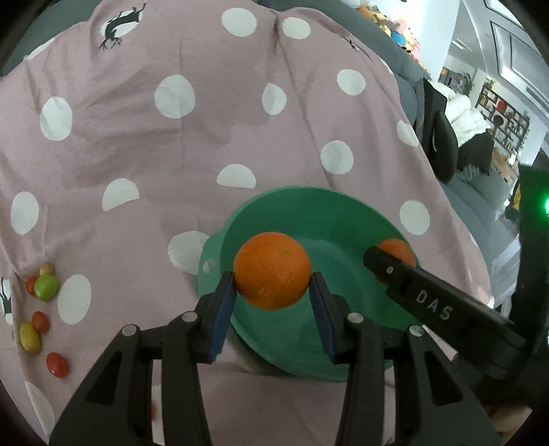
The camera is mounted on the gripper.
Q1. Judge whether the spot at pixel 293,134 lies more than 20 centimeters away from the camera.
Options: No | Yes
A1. Yes

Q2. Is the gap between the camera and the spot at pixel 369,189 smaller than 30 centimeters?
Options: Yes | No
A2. No

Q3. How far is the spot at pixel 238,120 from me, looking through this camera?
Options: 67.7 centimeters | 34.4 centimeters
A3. 34.4 centimeters

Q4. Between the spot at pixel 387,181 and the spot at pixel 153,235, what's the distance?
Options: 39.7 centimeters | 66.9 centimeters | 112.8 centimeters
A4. 39.7 centimeters

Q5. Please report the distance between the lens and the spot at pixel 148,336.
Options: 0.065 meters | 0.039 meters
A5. 0.065 meters

